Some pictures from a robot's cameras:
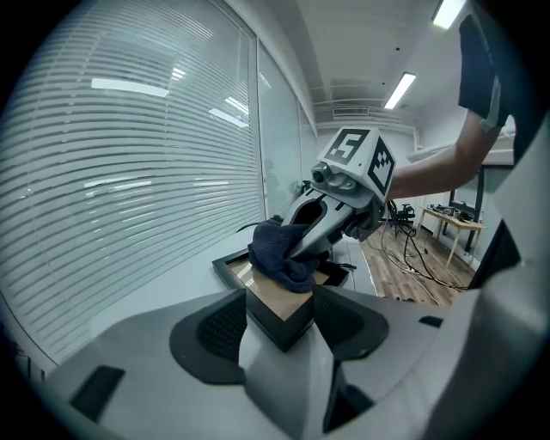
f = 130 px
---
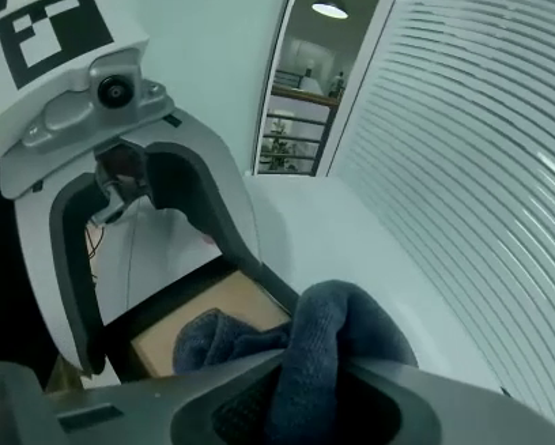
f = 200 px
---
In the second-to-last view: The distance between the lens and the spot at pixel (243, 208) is 636 mm.
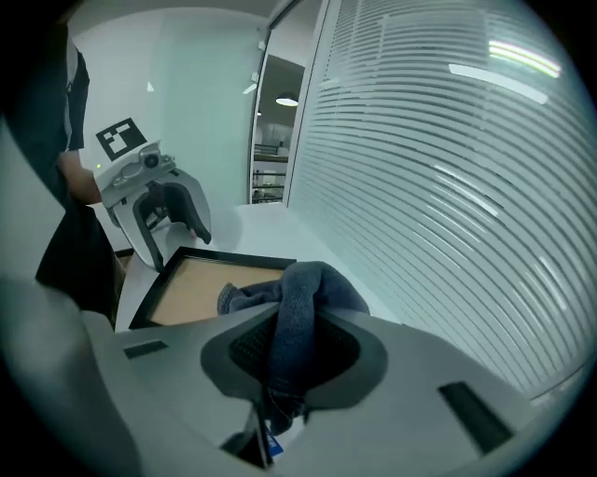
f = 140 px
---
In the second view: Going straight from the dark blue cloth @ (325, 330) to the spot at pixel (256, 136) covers 1285 mm.
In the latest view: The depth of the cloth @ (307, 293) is 88 mm.
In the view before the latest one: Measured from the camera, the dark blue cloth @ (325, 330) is 80 mm away.
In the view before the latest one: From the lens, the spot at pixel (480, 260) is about 225 mm away.
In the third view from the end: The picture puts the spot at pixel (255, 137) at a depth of 663 mm.
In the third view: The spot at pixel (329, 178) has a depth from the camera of 426 mm.
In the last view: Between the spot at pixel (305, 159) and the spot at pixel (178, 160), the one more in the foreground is the spot at pixel (305, 159).
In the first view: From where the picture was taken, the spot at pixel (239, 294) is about 96 mm away.
